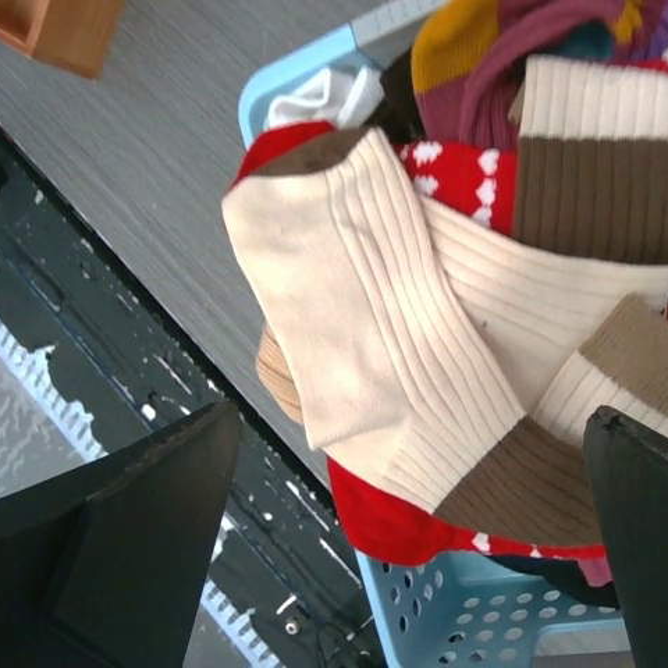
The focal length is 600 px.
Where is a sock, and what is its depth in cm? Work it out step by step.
Pixel: (415, 418)
Edges: (269, 163), (499, 534)
Size in pixels = sqrt((499 - 269)^2 + (534 - 163)^2) = 437 px
Physical size: about 18.2 cm
Depth = focal length * physical size / size in pixels = 600 * 18.2 / 437 = 25.0 cm
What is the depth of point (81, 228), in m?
0.430
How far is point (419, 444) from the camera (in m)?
0.238
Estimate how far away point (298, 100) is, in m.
0.270
